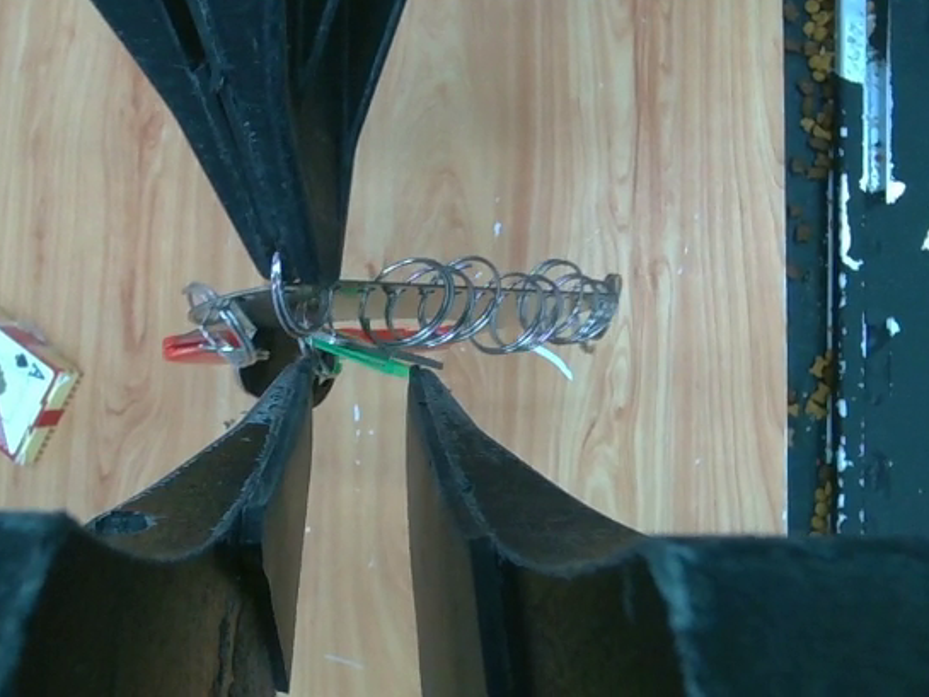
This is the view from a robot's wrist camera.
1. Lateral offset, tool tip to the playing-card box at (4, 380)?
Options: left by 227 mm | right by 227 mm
left by 227 mm
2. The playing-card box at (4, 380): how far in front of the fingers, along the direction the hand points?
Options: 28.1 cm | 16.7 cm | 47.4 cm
16.7 cm
